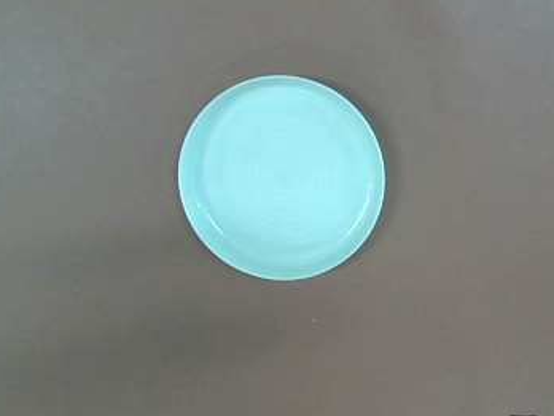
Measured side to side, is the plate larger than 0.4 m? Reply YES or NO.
NO
